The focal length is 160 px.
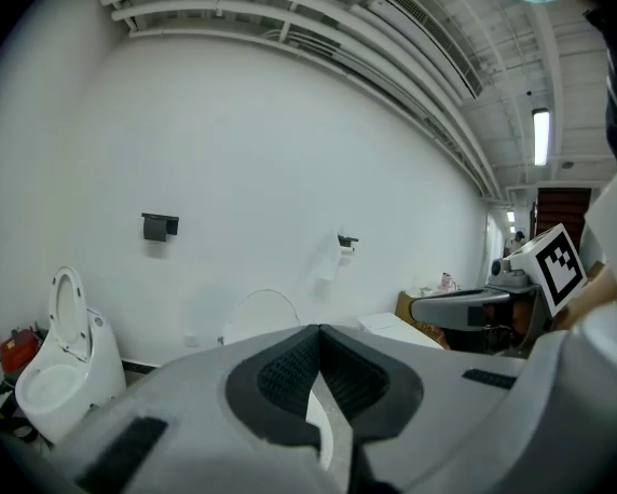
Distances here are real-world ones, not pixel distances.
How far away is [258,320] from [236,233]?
0.511 metres

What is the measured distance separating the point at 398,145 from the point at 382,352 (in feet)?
6.155

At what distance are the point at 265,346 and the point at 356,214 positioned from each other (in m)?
1.239

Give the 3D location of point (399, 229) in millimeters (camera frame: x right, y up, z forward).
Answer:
(866, 170, 1416)

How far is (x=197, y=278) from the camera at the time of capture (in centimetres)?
85.5

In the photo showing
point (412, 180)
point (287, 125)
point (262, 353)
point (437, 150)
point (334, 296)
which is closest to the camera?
point (262, 353)

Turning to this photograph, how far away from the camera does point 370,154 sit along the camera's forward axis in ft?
3.973

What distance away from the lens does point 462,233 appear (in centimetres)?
210.3

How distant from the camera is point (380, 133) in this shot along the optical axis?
48.75 inches

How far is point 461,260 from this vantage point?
2180 mm

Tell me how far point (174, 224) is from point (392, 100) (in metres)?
2.178

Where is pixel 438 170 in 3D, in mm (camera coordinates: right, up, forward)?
(1701, 1009, 1667)

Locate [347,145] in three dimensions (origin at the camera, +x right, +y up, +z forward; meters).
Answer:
(0.299, 0.796, 1.124)

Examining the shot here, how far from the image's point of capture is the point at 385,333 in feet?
3.230

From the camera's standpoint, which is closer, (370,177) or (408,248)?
(370,177)

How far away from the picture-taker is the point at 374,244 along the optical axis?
51.57 inches

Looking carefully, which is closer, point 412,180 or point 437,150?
point 412,180

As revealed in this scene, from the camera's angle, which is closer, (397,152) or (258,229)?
(258,229)

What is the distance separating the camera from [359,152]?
1168mm

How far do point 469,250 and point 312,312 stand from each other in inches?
131.39

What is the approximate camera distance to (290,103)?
3.040 ft

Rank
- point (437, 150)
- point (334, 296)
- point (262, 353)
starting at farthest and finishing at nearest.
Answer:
point (437, 150)
point (334, 296)
point (262, 353)

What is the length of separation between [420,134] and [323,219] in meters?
1.750
